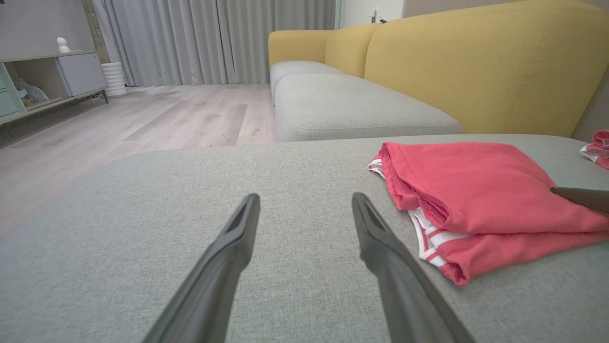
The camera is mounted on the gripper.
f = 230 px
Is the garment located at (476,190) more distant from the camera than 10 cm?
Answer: Yes
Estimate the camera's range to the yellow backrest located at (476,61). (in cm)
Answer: 69.9 cm
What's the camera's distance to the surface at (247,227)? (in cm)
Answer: 8.3 cm
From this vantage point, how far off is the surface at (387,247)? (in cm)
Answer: 7.3 cm
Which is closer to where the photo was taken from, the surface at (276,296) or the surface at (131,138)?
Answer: The surface at (276,296)
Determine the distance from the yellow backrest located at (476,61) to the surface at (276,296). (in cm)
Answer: 89.2 cm
